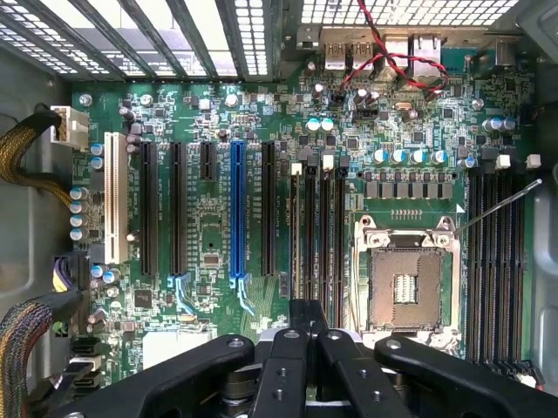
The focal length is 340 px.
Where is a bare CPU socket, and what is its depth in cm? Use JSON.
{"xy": [406, 284], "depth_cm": 23.9}
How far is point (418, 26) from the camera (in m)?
0.199
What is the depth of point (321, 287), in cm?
23.6
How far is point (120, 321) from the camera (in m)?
0.238
